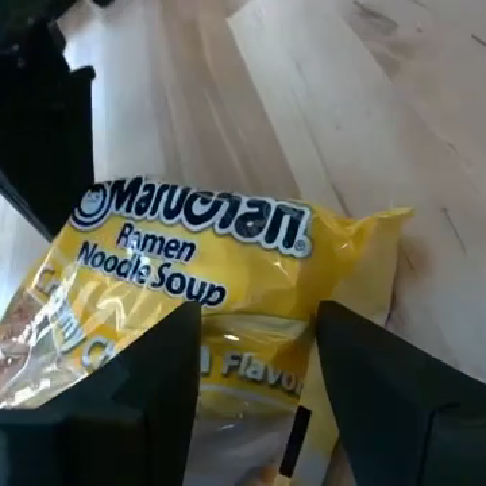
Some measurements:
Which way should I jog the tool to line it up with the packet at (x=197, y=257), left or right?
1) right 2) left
2) left

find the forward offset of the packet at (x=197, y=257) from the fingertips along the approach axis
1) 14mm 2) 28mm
1) 14mm

